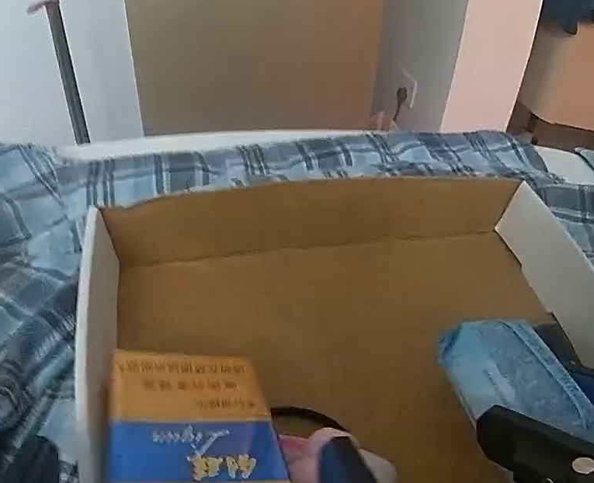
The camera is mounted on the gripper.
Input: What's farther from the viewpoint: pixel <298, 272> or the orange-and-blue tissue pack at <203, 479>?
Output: Pixel <298, 272>
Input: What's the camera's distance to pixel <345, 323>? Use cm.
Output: 21.9 centimetres
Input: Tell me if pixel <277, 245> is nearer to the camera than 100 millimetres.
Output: Nope
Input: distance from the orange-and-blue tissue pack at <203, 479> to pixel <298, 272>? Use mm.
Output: 140 millimetres
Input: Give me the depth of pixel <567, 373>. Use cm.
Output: 14.1 centimetres
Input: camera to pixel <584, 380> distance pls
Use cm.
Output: 14.1 centimetres
